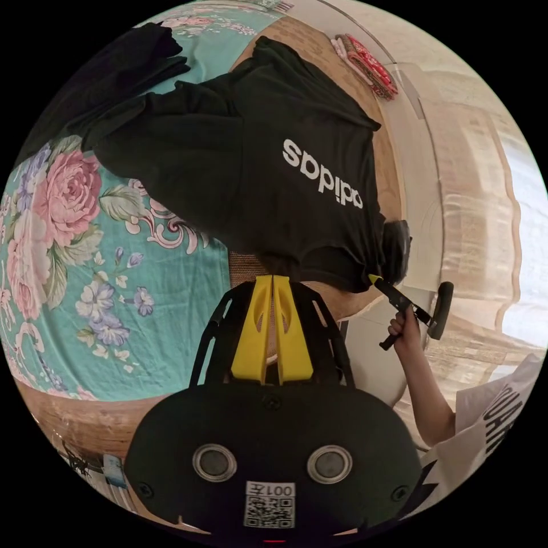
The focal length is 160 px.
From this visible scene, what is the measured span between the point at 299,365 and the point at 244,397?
29 millimetres

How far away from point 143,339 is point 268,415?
25.3 centimetres

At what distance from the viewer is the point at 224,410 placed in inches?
1.69

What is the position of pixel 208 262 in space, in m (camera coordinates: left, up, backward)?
(0.112, 0.027, -0.245)

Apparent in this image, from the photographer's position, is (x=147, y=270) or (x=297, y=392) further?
(x=147, y=270)

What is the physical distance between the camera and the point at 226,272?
0.875ft

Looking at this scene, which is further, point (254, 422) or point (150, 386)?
point (150, 386)

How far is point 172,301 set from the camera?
214mm

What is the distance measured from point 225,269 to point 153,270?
0.117 metres

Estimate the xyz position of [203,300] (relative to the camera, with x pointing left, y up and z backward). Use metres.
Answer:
(0.121, -0.035, -0.247)

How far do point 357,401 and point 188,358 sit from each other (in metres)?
0.277

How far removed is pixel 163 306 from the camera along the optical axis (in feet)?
0.673

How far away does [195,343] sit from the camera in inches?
9.34

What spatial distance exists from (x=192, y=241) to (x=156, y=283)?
8.4 centimetres

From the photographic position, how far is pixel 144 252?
0.182 m

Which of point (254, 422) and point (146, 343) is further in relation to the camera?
point (146, 343)

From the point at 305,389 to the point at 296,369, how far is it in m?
0.014

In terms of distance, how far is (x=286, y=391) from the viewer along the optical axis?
50 mm

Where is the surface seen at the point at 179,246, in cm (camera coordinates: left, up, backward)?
(14.7, 4.9, -21.2)

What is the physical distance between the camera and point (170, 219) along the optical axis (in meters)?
0.198

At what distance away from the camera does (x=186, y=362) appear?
0.758 feet
